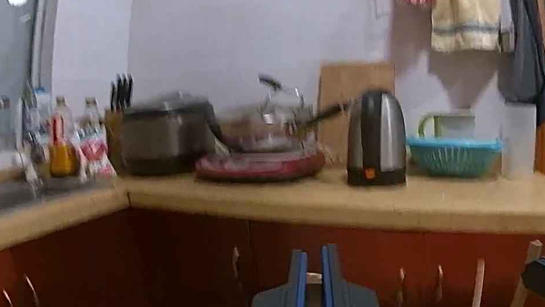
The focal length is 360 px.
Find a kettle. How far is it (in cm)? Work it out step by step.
Pixel: (375, 116)
Edge pixels: (376, 90), (376, 185)
Apparent span = 185 - 90 = 95 px
Physical span ≈ 22.0 cm
Depth = focal length × physical span / apparent span = 360 × 22.0 / 95 = 83.4 cm
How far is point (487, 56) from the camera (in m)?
1.06
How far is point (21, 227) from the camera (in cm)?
51.5
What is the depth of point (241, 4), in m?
1.29
